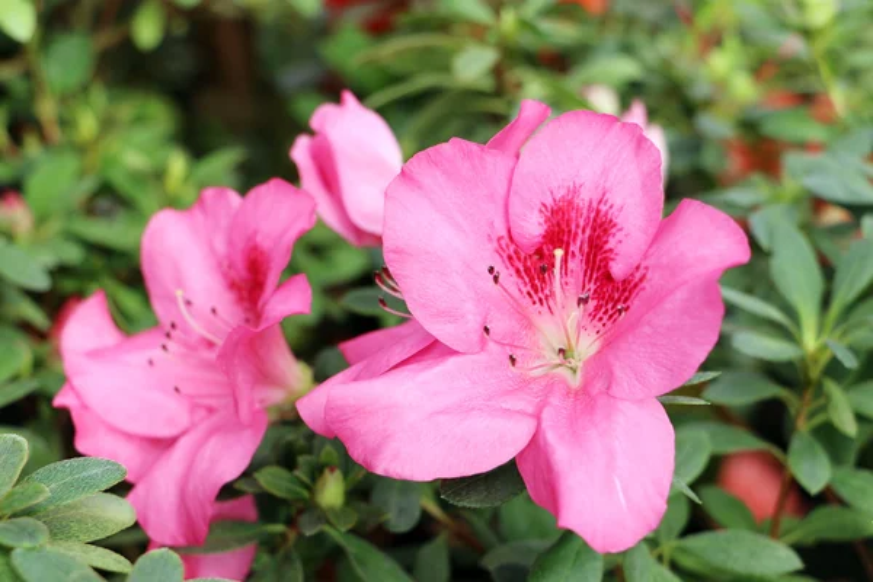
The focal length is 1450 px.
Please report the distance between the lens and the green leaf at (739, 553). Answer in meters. It's 0.265 meters away.
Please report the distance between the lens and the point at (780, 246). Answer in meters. It's 0.296 meters away.
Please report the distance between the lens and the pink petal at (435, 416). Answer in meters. It's 0.229 meters away.
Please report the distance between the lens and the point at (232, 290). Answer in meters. It's 0.274 meters away.
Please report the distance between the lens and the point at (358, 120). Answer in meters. It's 0.275 meters away.
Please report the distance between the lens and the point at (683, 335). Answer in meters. It's 0.225 meters away.
